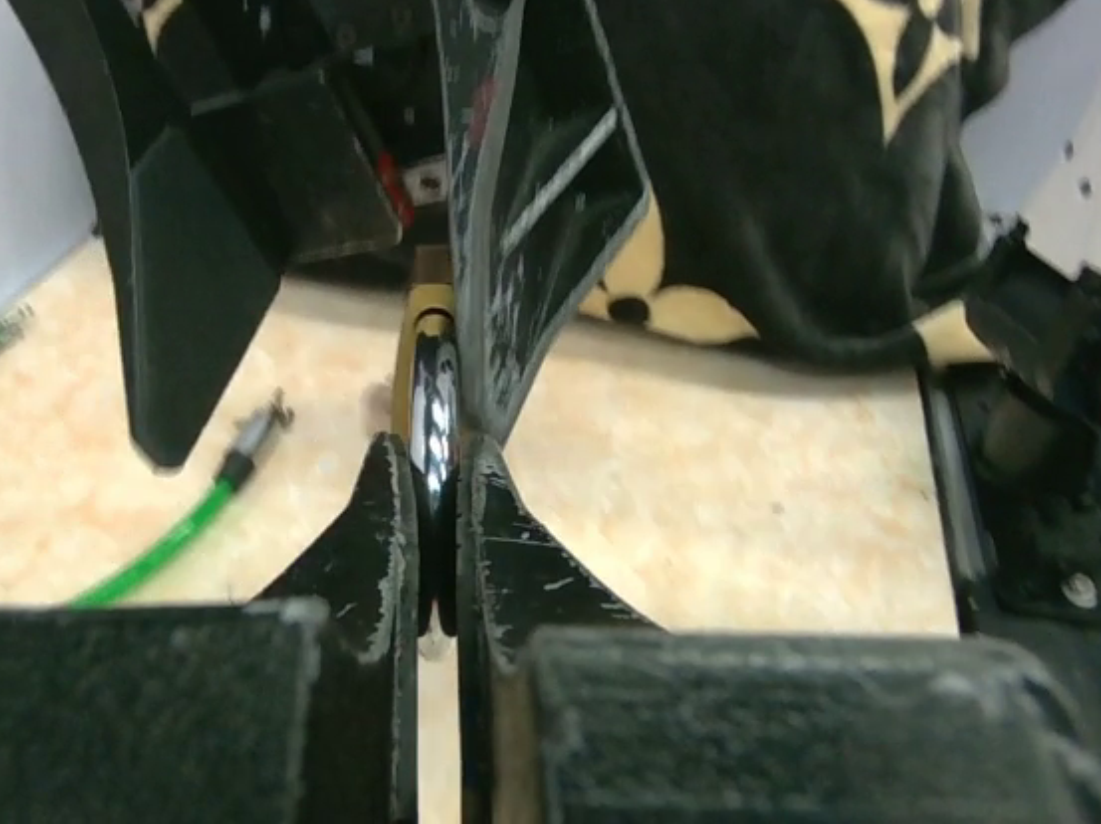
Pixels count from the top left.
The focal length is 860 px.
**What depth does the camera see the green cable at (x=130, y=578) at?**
approx. 473 millimetres

